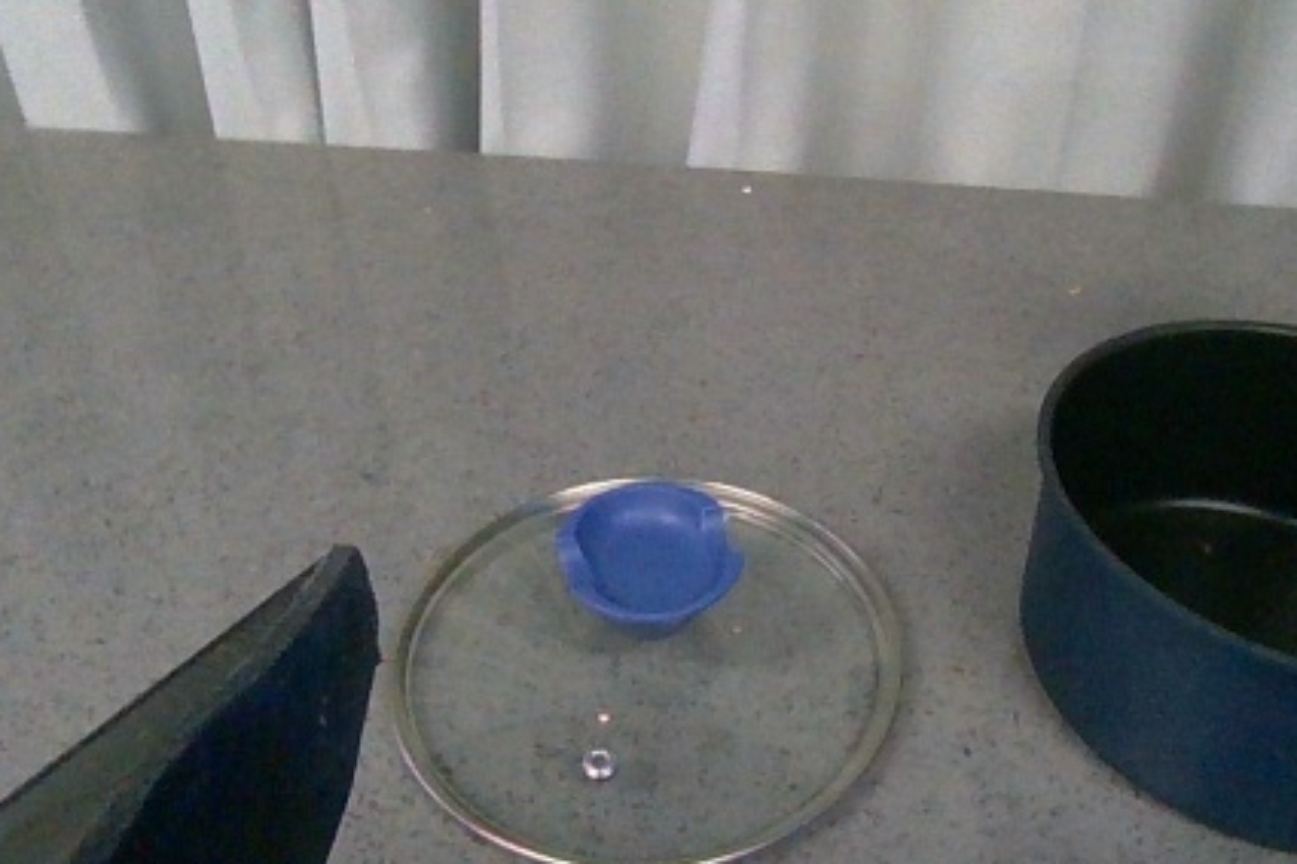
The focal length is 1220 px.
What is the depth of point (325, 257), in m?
0.647
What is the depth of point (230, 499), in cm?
47.9
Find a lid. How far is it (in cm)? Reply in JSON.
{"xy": [590, 743], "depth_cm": 38.0}
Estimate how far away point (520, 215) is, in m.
0.692
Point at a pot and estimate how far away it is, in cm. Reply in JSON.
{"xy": [1234, 468], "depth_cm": 46.6}
